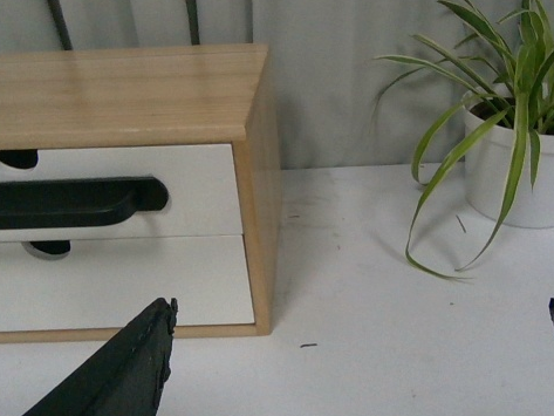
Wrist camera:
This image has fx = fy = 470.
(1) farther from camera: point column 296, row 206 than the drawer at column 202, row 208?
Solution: yes
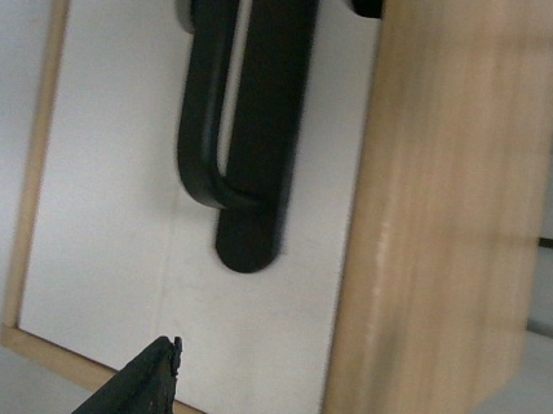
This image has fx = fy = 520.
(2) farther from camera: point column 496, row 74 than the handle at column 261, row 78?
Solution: yes
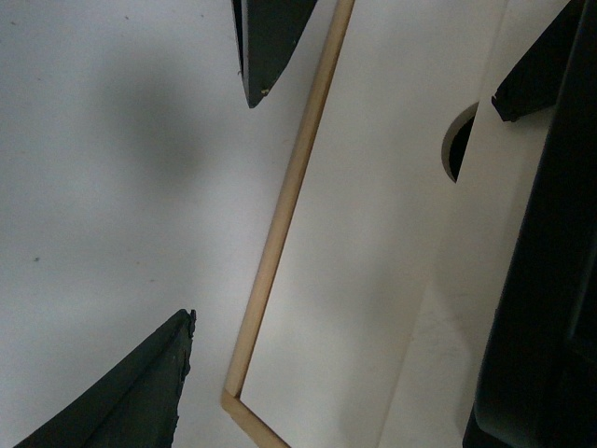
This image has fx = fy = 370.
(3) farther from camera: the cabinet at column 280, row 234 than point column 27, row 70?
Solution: yes
